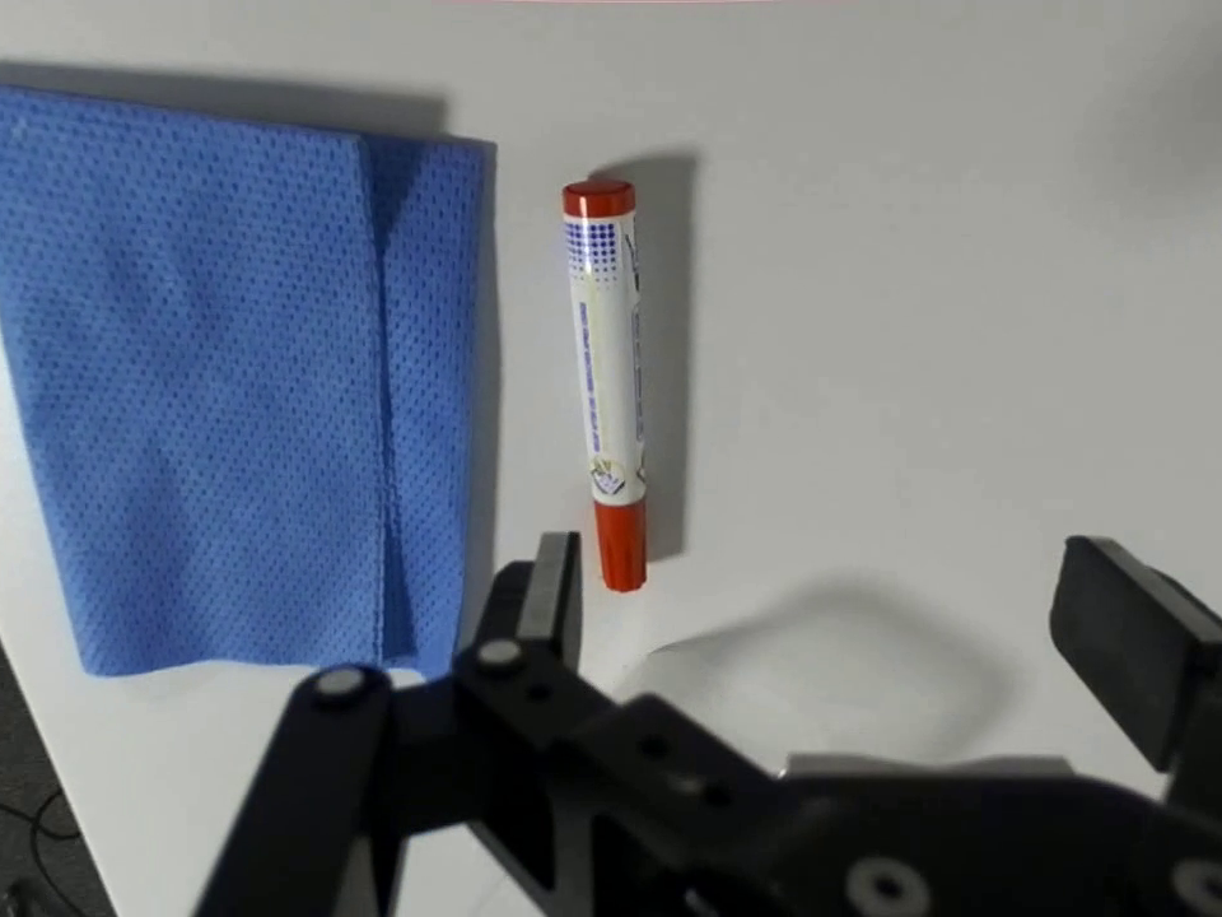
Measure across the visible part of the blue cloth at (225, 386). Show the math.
Physical span ≈ 13.0 cm
Edges: (12, 375), (470, 399)
Span in the image = √((470 − 12)² + (399 − 375)²) = 459 px
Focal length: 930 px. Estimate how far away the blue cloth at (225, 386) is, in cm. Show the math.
Depth = focal length × physical span ÷ span in the image = 930 × 13.0 ÷ 459 = 26.3 cm
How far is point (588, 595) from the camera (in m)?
0.332
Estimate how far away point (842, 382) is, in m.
0.293
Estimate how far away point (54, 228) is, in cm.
24.7
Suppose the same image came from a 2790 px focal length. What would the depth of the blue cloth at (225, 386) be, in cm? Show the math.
Depth = focal length × physical span ÷ span in the image = 2790 × 13.0 ÷ 459 = 79.0 cm
